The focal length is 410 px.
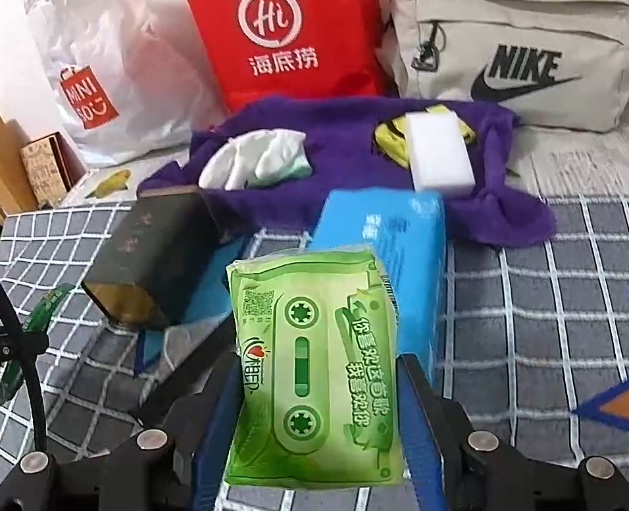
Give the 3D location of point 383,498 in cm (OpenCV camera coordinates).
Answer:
(3.8, 13.6, 19.5)

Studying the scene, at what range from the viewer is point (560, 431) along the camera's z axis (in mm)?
188

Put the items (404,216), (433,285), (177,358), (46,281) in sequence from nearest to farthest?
1. (433,285)
2. (404,216)
3. (177,358)
4. (46,281)

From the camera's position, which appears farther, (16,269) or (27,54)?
(27,54)

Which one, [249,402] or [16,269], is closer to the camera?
[249,402]

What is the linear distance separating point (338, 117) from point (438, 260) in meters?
0.304

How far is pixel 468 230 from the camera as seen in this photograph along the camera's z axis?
30.0cm

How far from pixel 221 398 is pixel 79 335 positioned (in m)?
0.312

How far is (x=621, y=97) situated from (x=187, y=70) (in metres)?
0.595

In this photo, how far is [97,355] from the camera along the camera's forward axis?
312 millimetres

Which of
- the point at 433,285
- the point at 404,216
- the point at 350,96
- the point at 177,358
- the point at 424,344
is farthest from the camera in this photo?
the point at 350,96

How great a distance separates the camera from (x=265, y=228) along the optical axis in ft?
1.250

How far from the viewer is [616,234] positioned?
0.900 ft

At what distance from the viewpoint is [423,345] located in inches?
8.02

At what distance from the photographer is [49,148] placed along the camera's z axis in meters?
0.808

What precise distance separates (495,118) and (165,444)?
413 mm

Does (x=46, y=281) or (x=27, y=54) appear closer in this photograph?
(x=46, y=281)

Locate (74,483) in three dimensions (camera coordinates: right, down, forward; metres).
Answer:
(-0.050, 0.047, 0.063)

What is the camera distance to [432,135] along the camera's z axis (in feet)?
1.134

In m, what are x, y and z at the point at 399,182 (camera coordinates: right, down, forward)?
(0.082, -0.071, 0.385)

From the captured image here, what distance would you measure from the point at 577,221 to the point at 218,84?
20.78 inches

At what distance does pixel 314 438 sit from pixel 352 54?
0.463 meters

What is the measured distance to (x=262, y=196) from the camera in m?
0.361
